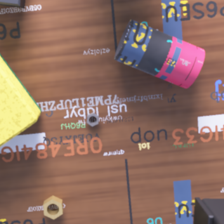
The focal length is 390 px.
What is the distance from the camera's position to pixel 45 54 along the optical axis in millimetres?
313

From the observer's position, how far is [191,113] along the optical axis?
33.1 cm

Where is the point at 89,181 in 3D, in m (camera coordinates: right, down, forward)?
(-0.020, 0.061, 0.336)

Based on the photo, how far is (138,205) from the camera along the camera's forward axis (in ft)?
1.127

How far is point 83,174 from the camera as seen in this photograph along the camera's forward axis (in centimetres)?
33.5

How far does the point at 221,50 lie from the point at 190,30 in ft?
0.102

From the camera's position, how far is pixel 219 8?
0.316 m

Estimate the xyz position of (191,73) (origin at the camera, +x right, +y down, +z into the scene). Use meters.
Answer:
(0.059, -0.028, 0.292)

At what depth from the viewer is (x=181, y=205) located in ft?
1.137

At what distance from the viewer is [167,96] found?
32.7 centimetres

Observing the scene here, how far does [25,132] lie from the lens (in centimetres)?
32.4

